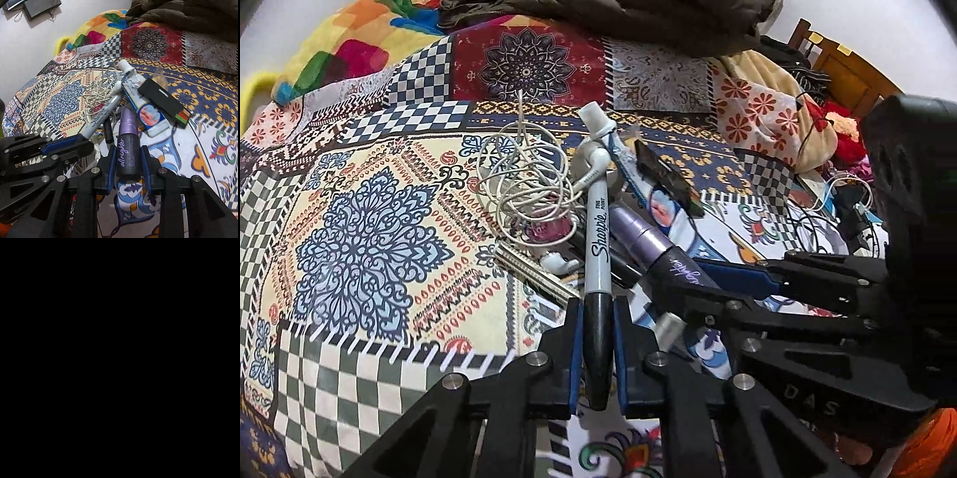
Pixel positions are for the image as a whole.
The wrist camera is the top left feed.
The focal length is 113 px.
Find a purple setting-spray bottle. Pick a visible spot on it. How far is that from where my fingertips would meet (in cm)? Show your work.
Where the fingertips would meet: at (127, 152), depth ~ 12.9 cm
Purple setting-spray bottle: at (128, 144), depth ~ 10.9 cm
Ahead = object depth - fingertip depth = 10.9 - 12.9 = -2.0 cm
Right of the fingertips ~ 0.1 cm
Down from the fingertips ~ -1.3 cm
Distance = sqrt(ahead**2 + right**2 + down**2) = sqrt((-2.0)**2 + 0.1**2 + (-1.3)**2) = 2.4 cm
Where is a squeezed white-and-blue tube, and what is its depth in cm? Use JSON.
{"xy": [141, 102], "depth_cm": 13.1}
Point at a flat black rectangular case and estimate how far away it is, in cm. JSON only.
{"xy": [164, 102], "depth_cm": 12.8}
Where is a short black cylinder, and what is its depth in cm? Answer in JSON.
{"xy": [108, 133], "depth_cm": 13.2}
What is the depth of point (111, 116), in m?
0.161
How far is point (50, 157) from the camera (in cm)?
8.5
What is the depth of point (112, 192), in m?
0.110
